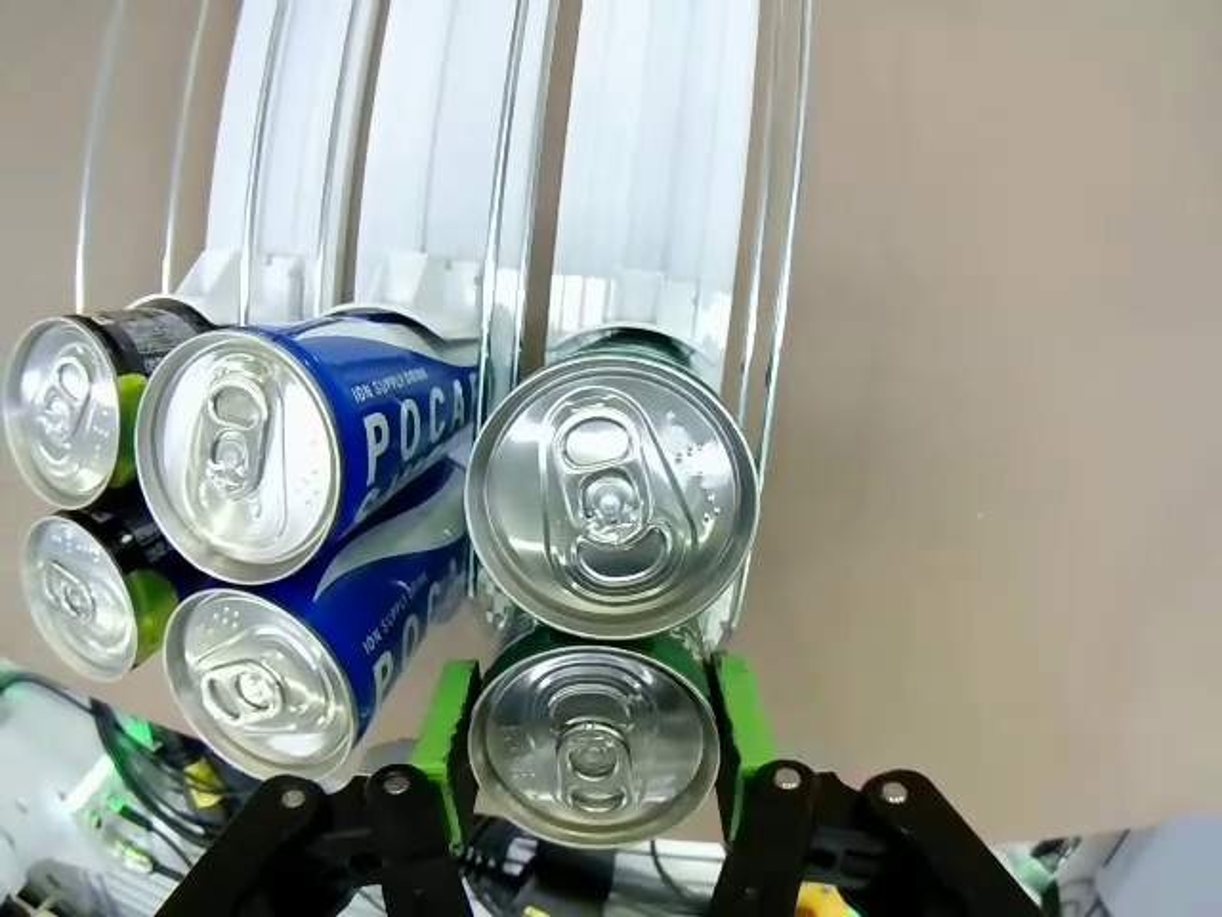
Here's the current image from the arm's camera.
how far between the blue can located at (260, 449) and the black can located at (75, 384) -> about 0.075 metres
